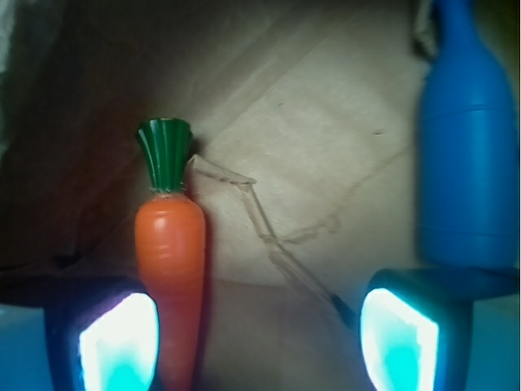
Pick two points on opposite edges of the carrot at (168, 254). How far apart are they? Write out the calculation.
Real size ≈ 2.8 cm
Endpoints: (136, 254), (203, 254)
Size in pixels = 203 - 136 = 67 px
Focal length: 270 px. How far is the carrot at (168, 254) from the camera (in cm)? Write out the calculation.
Distance = focal length · real size / size in pixels = 270 · 2.8 / 67 = 11.3 cm
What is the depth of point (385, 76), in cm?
11.7
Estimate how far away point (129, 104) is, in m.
0.121
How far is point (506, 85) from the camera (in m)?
0.085
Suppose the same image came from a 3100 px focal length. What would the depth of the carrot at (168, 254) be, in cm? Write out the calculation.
Distance = focal length · real size / size in pixels = 3100 · 2.8 / 67 = 129.6 cm
